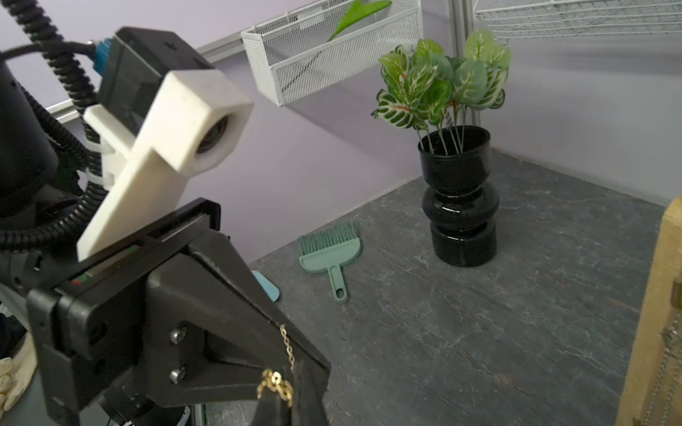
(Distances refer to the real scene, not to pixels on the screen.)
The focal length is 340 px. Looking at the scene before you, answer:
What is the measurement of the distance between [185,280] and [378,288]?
1.491 ft

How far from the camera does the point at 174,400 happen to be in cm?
13.6

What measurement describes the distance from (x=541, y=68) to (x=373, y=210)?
0.384 m

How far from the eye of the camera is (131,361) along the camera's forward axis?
0.128 m

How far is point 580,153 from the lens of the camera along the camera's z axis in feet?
2.217

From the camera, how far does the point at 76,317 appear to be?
0.337 ft

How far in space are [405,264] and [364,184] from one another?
9.41 inches

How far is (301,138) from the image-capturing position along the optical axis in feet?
2.226

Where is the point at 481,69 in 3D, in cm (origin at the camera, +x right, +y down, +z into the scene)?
(17.5, -17.4, 46.7)

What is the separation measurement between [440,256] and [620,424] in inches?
13.31

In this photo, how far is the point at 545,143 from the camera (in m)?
0.726

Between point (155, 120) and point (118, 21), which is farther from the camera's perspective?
point (118, 21)

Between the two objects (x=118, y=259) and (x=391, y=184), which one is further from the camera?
(x=391, y=184)

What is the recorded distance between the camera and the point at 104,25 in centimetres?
46.8

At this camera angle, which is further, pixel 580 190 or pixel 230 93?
pixel 580 190

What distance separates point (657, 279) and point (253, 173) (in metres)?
0.581

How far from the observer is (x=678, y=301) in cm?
18.0

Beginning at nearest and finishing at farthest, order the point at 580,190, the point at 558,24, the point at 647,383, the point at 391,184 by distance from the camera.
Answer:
the point at 647,383 < the point at 558,24 < the point at 580,190 < the point at 391,184

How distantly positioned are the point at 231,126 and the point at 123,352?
92mm

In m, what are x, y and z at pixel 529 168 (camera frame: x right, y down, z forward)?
(0.355, -0.083, 0.726)

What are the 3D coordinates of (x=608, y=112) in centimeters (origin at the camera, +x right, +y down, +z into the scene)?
(41.4, -15.2, 61.0)

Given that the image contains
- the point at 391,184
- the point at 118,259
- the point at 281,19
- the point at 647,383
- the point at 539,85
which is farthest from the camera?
the point at 391,184

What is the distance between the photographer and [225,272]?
144mm
